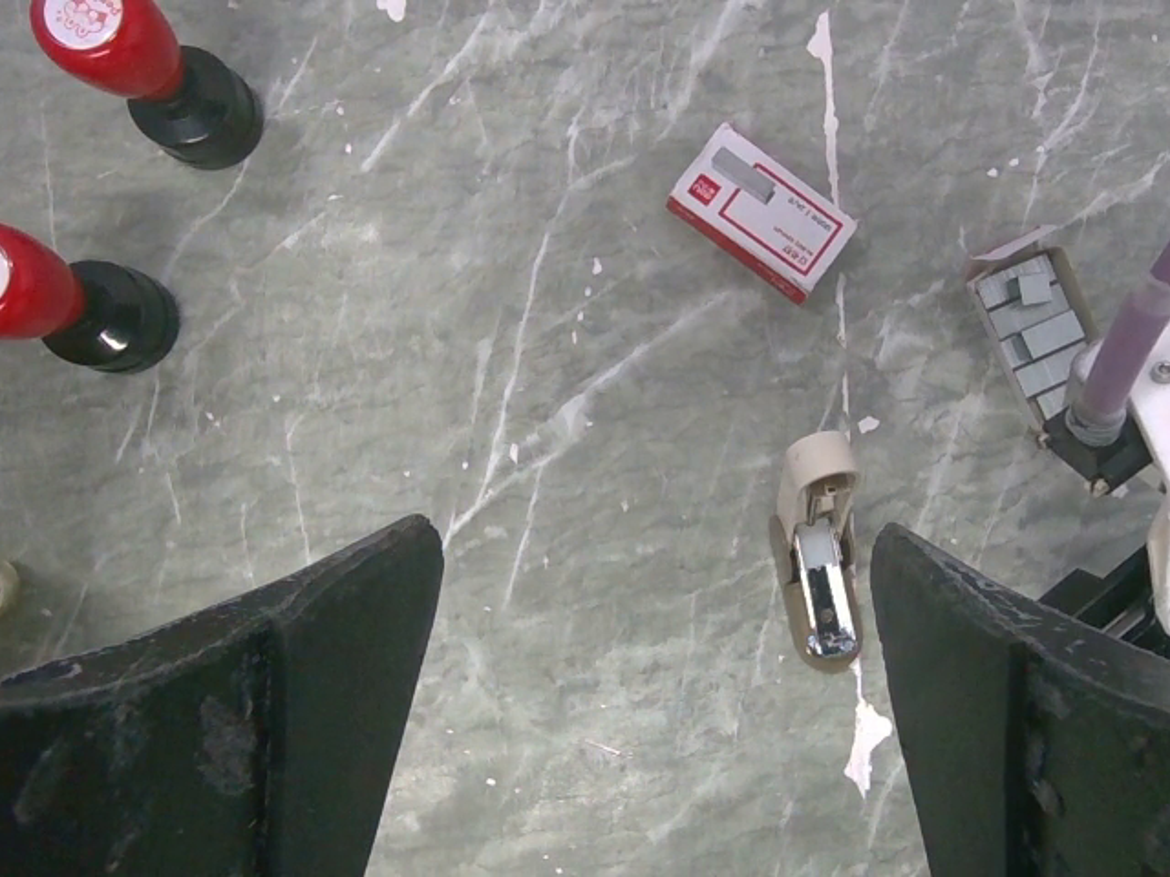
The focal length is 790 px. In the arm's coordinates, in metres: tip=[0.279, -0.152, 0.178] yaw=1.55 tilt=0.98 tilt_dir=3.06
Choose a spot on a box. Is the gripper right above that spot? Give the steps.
Box: at (737, 196)
Where the gripper would land: (632, 522)
Offset right in the picture ~ 0.039 m
Offset up in the picture ~ 0.130 m
Picture right, in the arm's axes = (cos(yaw), sin(yaw)) = (cos(1.55), sin(1.55)) = (0.021, 1.000)
Picture up, in the arm's axes = (-sin(yaw), cos(yaw)) = (-1.000, 0.021)
Move = offset right * picture right + offset up * picture up = 0.039 * (0.021, 1.000) + 0.130 * (-1.000, 0.021) = (-0.129, 0.042) m
Target = tip + move = (0.279, -0.152) + (-0.129, 0.042) = (0.150, -0.110) m
Length of the move = sqrt((-0.129)**2 + 0.042**2) = 0.136 m
Lined up (within 0.02 m)? 0.136 >= 0.02, so no
